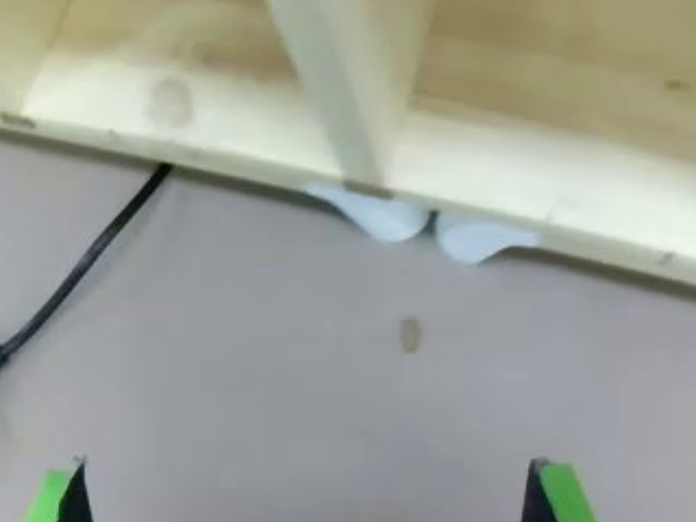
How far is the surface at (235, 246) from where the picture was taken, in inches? 15.6 inches.
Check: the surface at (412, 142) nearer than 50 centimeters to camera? yep
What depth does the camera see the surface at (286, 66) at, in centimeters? 34.4 centimeters or so.
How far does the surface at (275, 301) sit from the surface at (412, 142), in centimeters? They're about 11.2 centimeters apart.
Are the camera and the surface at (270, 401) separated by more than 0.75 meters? nope
